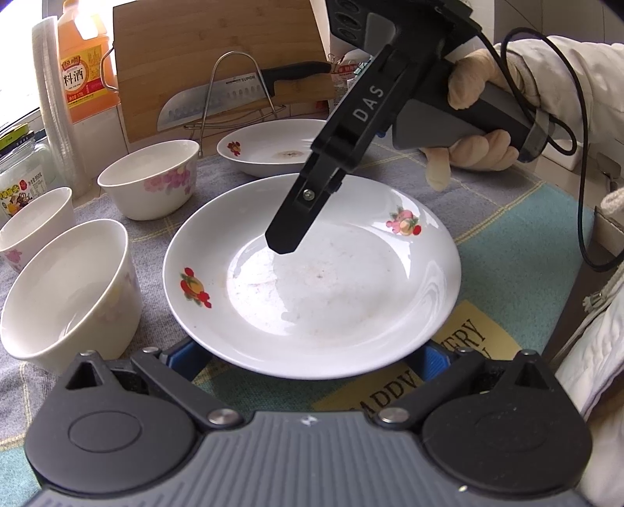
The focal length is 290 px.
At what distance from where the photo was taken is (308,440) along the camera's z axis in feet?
0.172

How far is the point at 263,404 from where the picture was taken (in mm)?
132

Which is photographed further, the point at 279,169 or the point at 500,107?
the point at 279,169

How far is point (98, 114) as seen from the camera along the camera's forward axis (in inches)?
13.60

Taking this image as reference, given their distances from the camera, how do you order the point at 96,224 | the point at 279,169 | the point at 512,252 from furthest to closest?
the point at 279,169 → the point at 512,252 → the point at 96,224

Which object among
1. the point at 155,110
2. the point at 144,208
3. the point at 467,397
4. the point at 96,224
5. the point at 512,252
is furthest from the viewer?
the point at 155,110

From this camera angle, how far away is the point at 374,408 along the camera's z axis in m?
0.129

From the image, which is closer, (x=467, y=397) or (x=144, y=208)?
(x=467, y=397)

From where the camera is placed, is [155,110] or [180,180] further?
[155,110]

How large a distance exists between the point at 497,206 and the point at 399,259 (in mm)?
175

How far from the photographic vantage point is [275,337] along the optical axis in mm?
148

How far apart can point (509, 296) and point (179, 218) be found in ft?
0.965

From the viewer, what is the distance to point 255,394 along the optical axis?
0.136 metres

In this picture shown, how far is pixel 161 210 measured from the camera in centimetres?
24.9

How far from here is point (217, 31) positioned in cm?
34.1

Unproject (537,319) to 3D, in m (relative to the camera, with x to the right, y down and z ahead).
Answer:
(0.162, 0.045, 0.158)

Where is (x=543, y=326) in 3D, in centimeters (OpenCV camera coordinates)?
(16.5, 4.9, 15.4)

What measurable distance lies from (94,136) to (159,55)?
18.0 centimetres

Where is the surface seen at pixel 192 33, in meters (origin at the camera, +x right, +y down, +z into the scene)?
(-0.183, -0.348, 0.324)

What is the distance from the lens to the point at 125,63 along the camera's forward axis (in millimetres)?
290

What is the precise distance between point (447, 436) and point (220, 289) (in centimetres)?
15.1

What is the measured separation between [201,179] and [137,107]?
6.57 inches

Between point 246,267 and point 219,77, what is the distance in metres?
0.345
